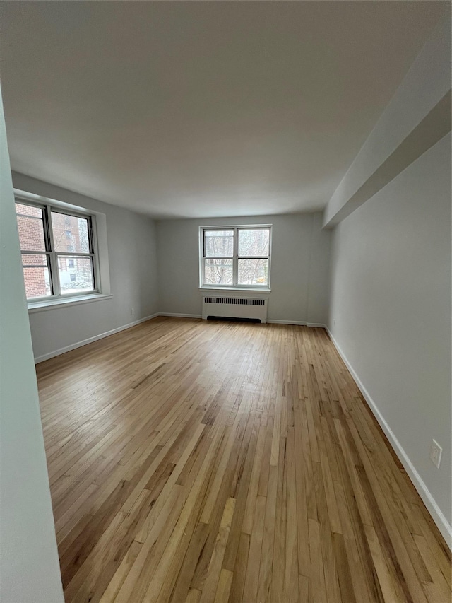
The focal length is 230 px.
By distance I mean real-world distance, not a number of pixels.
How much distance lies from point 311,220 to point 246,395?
4103mm

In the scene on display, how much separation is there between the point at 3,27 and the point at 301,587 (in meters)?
2.83

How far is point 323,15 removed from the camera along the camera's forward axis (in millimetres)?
1015

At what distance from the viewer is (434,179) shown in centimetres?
139

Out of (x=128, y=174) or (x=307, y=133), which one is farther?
(x=128, y=174)

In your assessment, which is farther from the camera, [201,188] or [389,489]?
[201,188]

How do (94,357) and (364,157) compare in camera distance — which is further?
(94,357)

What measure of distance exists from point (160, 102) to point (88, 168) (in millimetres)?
1645

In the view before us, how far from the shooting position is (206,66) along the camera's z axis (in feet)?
4.21

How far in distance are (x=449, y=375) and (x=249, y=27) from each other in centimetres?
195

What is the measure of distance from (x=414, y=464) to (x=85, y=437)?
233 centimetres

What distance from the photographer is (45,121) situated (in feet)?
5.85

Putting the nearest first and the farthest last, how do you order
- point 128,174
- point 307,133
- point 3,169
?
1. point 3,169
2. point 307,133
3. point 128,174

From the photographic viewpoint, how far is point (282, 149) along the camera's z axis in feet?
7.19

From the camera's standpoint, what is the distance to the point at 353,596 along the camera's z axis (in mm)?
956

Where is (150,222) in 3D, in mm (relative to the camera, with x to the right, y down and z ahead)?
(-1861, -1939, 5688)

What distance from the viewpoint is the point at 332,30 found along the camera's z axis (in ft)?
3.52

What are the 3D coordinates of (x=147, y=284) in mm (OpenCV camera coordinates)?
(-1932, -420, 5746)

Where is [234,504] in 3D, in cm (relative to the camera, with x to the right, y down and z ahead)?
(5, 116, 133)

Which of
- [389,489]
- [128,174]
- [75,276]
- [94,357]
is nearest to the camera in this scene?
[389,489]

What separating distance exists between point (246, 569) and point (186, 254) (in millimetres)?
5477

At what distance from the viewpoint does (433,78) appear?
109 centimetres

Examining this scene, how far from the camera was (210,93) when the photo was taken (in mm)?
1482
